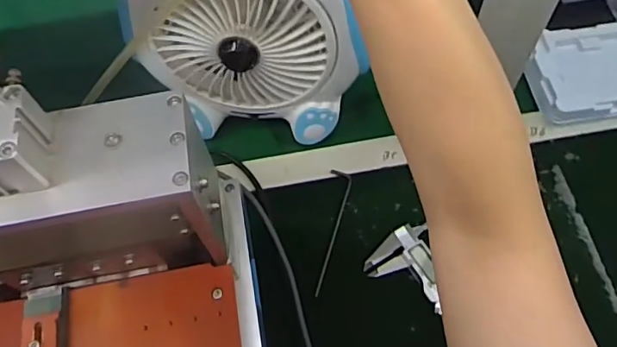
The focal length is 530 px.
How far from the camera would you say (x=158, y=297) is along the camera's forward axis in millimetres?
434

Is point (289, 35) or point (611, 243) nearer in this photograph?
point (289, 35)

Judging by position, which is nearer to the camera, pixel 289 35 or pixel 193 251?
pixel 193 251

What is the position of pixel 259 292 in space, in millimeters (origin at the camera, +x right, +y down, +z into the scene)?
(-50, 122, 543)

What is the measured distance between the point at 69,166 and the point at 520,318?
0.945 feet

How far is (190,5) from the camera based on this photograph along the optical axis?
479 mm

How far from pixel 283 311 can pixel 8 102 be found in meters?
0.320

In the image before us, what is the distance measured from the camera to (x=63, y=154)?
1.137ft

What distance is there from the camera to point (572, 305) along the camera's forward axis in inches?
11.44

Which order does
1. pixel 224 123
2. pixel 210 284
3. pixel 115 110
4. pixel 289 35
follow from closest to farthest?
pixel 115 110, pixel 210 284, pixel 289 35, pixel 224 123

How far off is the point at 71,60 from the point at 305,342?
58.3cm

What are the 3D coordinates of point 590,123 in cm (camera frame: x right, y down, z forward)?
(32.2, -5.7, 60.0)

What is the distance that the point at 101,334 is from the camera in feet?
1.389

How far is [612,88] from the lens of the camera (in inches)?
24.09

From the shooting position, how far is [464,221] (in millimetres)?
300

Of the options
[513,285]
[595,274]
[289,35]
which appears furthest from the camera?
[595,274]

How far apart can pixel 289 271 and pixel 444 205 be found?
10.34 inches

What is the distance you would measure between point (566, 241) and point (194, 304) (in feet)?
1.304

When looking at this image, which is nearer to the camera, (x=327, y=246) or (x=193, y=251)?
(x=193, y=251)

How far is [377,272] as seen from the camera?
54.9 centimetres

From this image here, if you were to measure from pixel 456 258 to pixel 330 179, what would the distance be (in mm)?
308

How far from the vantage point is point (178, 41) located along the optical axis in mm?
512

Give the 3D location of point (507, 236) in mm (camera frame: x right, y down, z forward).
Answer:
(107, 34, 283)
